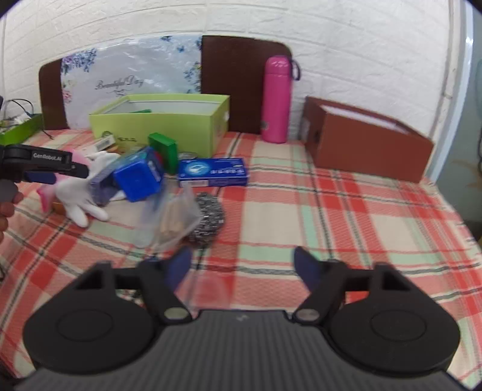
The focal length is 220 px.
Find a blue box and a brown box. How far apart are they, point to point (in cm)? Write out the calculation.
Blue box: at (230, 171), depth: about 36.0 cm
Brown box: at (347, 137), depth: about 37.4 cm
Gap in the image plane: about 22.5 cm
Depth gap = 37.4 - 36.0 = 1.4 cm
Total distance = sqrt(gap in the image plane^2 + depth gap^2) = sqrt(22.5^2 + 1.4^2) = 22.5 cm
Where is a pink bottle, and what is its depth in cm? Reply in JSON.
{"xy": [278, 69], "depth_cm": 41.9}
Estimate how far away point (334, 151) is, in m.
0.394
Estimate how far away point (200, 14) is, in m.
0.412
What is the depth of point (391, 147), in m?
0.373
